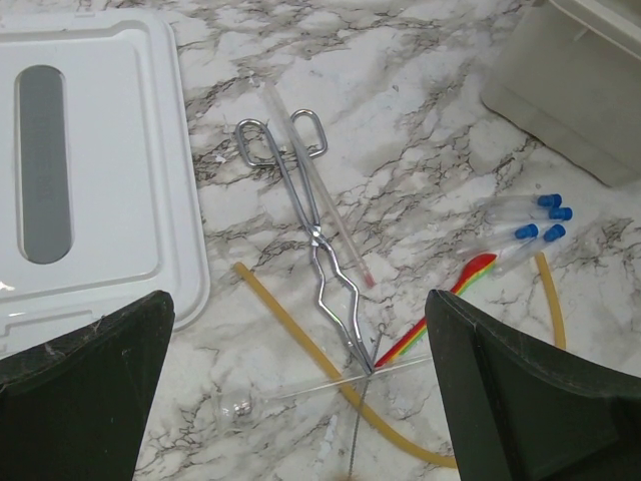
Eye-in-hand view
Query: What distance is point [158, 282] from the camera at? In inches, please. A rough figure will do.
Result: I'd say 12 in.
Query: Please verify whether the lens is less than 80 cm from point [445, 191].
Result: yes
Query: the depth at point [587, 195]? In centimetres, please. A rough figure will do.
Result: Its depth is about 42 cm.
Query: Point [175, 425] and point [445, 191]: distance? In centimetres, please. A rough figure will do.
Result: I get 29 cm.
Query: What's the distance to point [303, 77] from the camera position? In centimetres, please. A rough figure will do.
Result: Roughly 41 cm.
